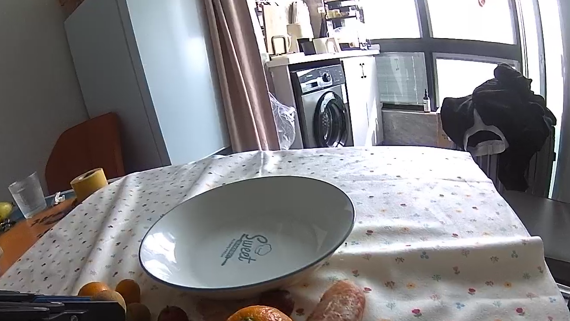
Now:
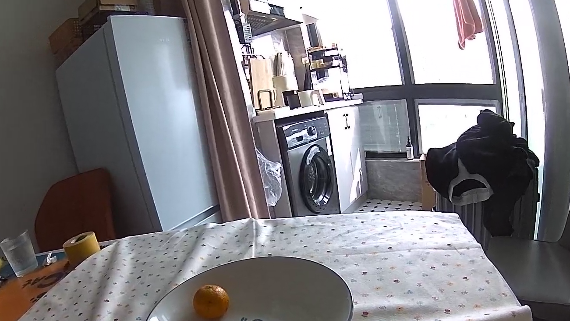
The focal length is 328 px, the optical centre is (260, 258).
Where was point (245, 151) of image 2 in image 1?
[258, 95]
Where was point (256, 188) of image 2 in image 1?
[269, 131]
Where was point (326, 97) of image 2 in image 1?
[342, 46]
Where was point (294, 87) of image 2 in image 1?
[309, 34]
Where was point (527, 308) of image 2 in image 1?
[539, 239]
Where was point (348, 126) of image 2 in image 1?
[364, 75]
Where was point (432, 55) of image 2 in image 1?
[451, 9]
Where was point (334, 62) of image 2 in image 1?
[351, 12]
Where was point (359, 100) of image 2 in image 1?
[376, 50]
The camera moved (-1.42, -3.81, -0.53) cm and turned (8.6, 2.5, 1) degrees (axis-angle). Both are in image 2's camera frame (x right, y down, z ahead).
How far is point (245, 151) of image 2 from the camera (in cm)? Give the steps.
In image 1: (258, 95)
Lens distortion: too large to triangulate
Depth ~ 140.8 cm
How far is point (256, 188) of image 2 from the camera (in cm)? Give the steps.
In image 1: (269, 131)
Lens distortion: too large to triangulate
Depth ~ 148.9 cm
